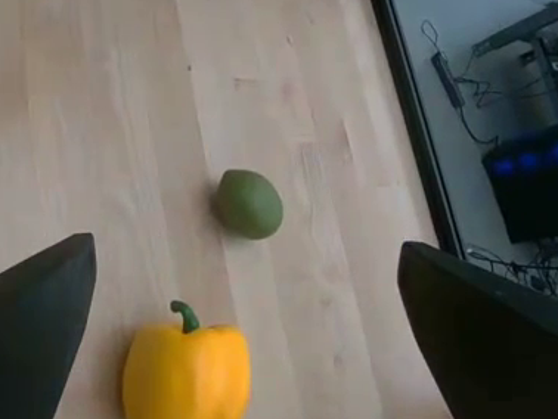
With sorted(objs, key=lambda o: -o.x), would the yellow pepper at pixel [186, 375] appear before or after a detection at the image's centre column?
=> After
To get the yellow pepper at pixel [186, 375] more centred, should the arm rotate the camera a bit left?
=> Yes
